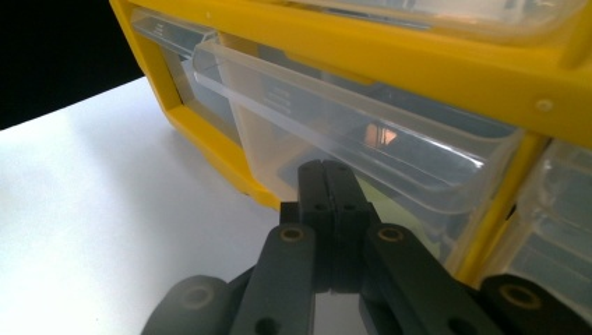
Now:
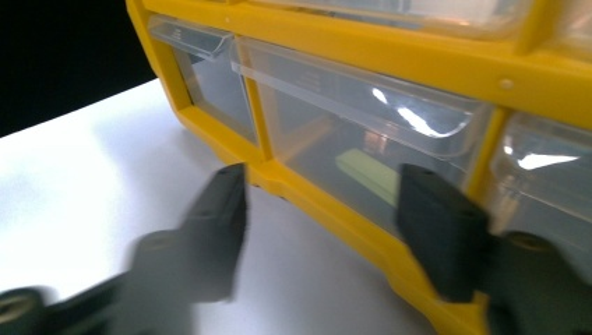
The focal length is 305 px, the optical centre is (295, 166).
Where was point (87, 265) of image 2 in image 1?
[62, 282]
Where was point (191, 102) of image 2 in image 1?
[181, 101]
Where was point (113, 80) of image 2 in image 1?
[106, 75]
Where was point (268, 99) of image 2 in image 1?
hidden
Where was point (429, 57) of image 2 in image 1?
[442, 67]
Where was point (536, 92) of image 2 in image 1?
[587, 118]
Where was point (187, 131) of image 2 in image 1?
[177, 132]
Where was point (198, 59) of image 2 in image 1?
[186, 56]
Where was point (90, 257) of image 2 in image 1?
[66, 272]
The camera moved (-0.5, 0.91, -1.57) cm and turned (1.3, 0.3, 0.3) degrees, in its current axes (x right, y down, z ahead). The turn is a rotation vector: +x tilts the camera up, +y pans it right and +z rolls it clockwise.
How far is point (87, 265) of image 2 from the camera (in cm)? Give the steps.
Match in image 1: (62, 282)
Lens distortion: small
With the camera's turn undone = (62, 282) rotated by (-1.3, -0.3, -0.3) degrees = (58, 292)
Shift in x = 58 - 87 = -29 px
Pixels from centre = 58 - 295 = -237 px
Depth = (focal length * move right - pixels from centre * move ahead) / shift = (305 * (-0.5) - (-237) * (-1.57)) / (-29) = (-152.5 - 372.09) / (-29) = -524.59 / (-29) = 18.1 cm
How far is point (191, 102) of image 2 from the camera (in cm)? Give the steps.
Match in image 1: (181, 101)
Lens distortion: small
With the camera's turn undone = (181, 101) rotated by (-1.3, -0.3, -0.3) degrees = (179, 109)
Shift in x = 179 - 191 = -12 px
Pixels from centre = 179 - 295 = -116 px
Depth = (focal length * move right - pixels from centre * move ahead) / shift = (305 * (-0.5) - (-116) * (-1.57)) / (-12) = (-152.5 - 182.12) / (-12) = -334.62 / (-12) = 27.9 cm
